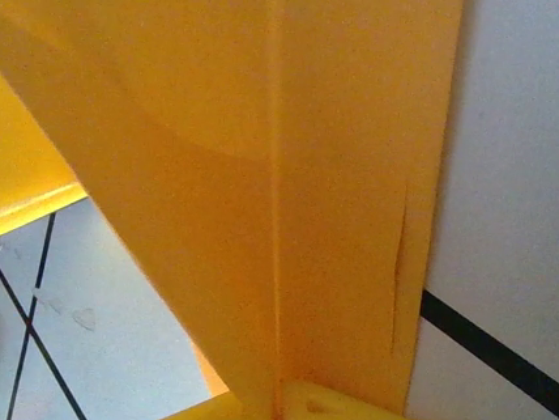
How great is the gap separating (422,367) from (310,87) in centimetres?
4.8

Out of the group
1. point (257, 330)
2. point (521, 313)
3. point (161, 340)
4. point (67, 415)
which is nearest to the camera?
point (521, 313)

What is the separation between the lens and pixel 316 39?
8.2 centimetres

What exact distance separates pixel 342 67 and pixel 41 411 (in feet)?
0.551

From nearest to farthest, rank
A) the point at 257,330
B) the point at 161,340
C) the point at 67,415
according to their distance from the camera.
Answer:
the point at 257,330, the point at 161,340, the point at 67,415

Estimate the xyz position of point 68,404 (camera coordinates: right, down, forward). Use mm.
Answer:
(-69, 64, 166)

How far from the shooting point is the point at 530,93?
7.0 cm

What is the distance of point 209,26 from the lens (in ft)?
0.276

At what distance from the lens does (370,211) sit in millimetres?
83

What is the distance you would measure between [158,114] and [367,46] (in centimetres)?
3.5

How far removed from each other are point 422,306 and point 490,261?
13 mm

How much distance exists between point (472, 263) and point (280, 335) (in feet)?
0.121

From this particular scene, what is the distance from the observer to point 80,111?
0.075 m

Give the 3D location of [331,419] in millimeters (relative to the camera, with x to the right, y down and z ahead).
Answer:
(7, 30, 74)

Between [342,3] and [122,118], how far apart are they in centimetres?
3.8

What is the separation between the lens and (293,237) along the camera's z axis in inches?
3.58

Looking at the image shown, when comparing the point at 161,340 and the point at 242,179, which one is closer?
the point at 242,179

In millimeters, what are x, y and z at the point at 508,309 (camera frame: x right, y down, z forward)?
(32, 14, 72)

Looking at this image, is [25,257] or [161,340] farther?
[25,257]

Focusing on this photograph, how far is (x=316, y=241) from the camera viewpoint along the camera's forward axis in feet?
0.290

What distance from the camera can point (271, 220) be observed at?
0.092 metres

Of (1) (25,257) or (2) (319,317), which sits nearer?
(2) (319,317)

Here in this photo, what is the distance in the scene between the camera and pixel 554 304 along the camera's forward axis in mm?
68
